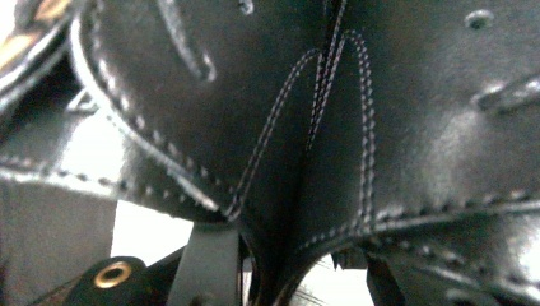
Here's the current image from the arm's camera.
sensor-to-spot at pixel column 218, row 254 distance (cm): 6.3
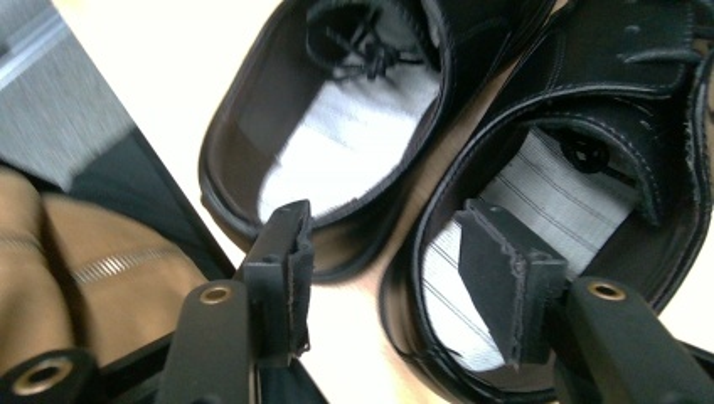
sensor-to-spot at pixel column 297, row 238 distance (cm): 8.3
